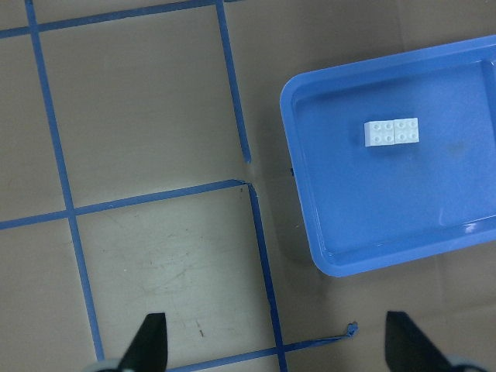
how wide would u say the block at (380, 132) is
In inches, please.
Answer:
1.5 inches
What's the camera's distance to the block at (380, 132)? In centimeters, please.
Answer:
47.1 centimeters
